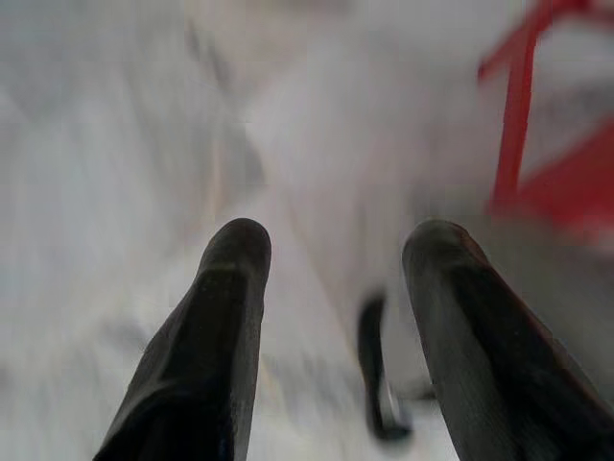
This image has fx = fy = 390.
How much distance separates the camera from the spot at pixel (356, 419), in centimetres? 51.7
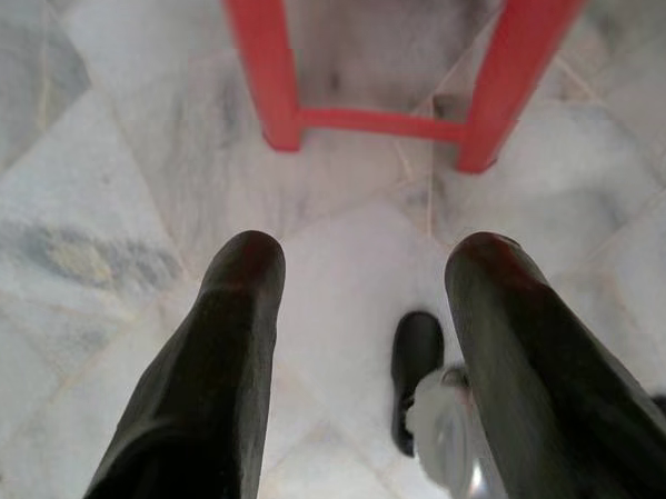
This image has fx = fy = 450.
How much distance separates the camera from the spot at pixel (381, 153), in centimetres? 65.7
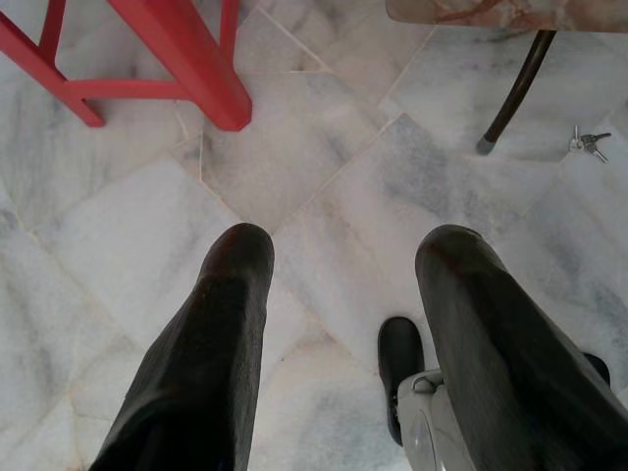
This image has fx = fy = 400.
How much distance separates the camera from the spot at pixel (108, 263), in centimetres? 72.0
